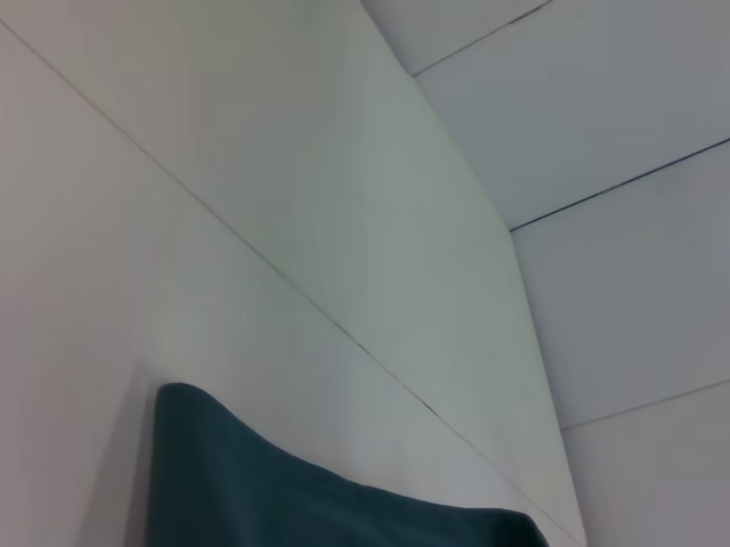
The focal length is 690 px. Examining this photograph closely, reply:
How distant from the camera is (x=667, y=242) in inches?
43.30

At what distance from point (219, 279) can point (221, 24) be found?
0.228 m

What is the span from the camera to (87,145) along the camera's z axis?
33.1cm

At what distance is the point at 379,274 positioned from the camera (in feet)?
1.999

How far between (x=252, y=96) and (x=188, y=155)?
5.01 inches

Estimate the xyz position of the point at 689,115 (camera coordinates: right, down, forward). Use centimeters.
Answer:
(50.8, -25.0, 107.5)

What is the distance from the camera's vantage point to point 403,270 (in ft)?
2.194

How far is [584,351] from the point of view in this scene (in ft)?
3.567

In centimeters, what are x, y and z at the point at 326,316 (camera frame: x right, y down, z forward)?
(-2.2, 2.7, 48.7)

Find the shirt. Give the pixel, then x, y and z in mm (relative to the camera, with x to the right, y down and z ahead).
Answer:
(252, 496), at (-48, 100, 321)

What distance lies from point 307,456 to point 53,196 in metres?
0.195

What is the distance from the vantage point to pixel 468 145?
3.666 feet

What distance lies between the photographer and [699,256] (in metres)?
1.060

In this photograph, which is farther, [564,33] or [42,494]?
[564,33]

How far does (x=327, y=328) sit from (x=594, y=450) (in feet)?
2.200

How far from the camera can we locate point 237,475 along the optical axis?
31.4 cm

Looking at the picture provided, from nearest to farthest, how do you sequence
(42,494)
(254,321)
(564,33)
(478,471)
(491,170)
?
(42,494), (254,321), (478,471), (564,33), (491,170)

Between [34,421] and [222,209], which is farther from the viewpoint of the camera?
[222,209]
